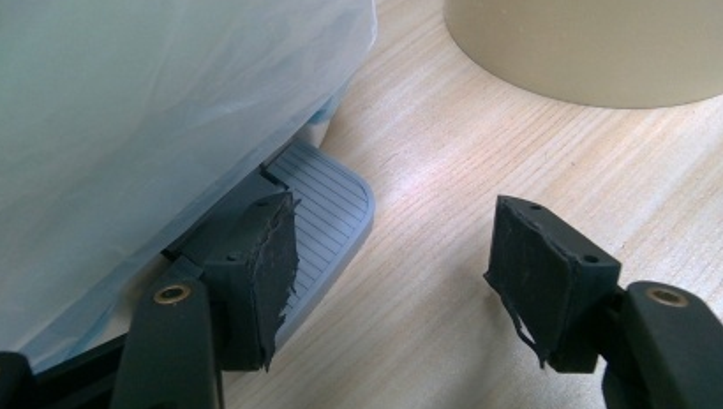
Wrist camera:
Depth reading at the spot at (267, 228)?
0.085 m
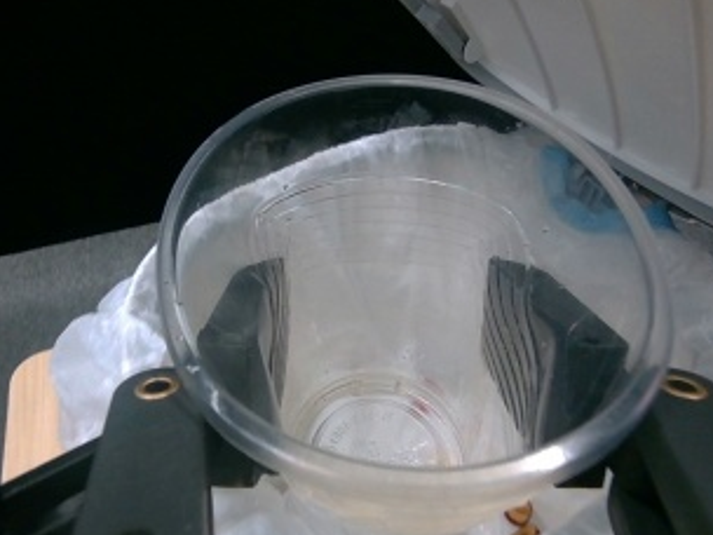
Depth reading at the spot at (144, 336)?
0.170 m
